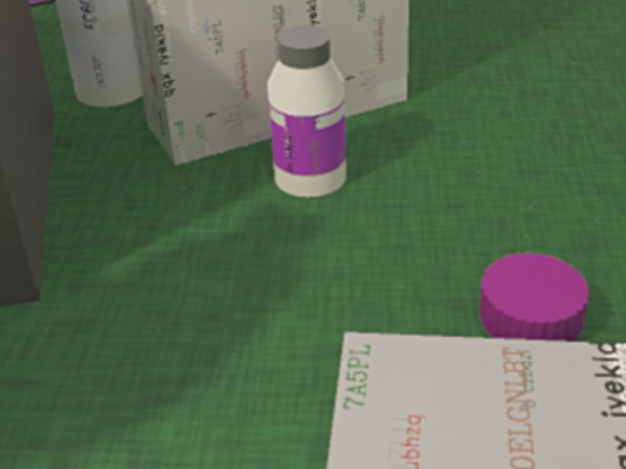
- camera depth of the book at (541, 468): 38 cm
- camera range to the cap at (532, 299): 45 cm
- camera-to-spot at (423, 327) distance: 47 cm
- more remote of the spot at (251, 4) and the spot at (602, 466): The spot at (251, 4)
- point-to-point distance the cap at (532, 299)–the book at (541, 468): 10 cm
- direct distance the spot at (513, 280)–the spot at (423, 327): 5 cm
